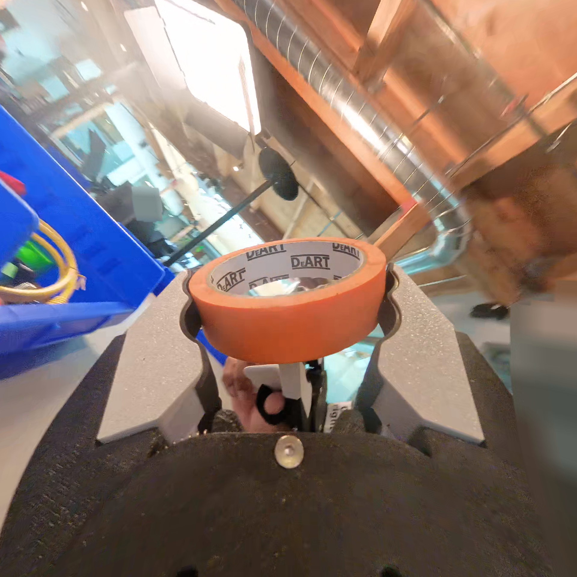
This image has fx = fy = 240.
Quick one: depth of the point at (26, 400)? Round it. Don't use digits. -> Sixteen centimetres
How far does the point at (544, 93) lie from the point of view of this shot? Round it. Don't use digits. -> One hundred sixty-two centimetres
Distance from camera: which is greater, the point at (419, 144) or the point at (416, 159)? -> The point at (419, 144)
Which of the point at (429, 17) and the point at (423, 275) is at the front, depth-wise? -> The point at (429, 17)
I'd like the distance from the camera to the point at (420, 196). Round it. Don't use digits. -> One hundred eighty-nine centimetres
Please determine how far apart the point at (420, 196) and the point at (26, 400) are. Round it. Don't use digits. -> Two hundred twenty-five centimetres
